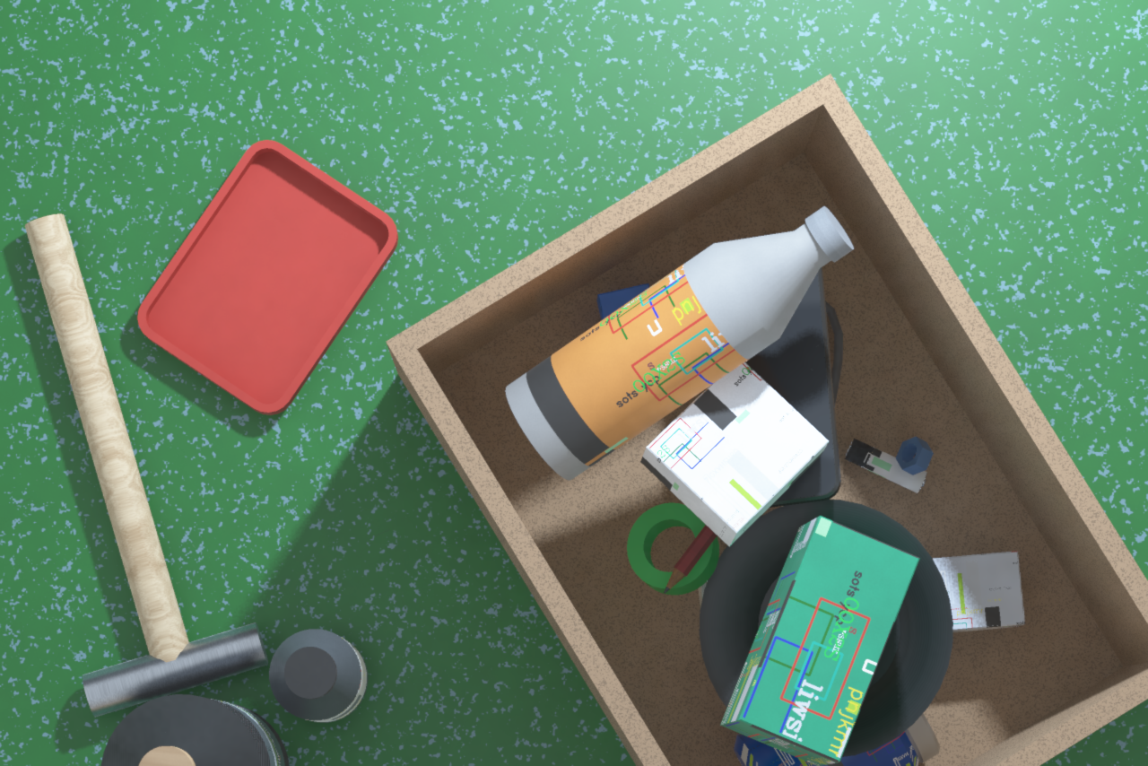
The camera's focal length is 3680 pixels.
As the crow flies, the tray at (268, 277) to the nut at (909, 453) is 0.41 m.
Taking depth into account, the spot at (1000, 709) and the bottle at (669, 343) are 0.34 m apart.
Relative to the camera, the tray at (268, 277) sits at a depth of 2.28 m.
